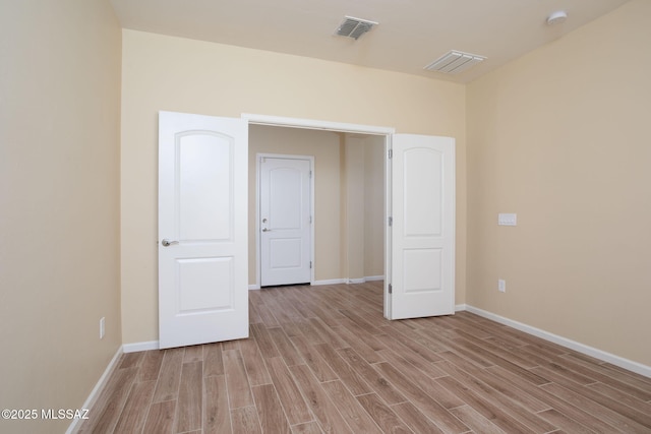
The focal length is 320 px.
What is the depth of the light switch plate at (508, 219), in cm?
349.6
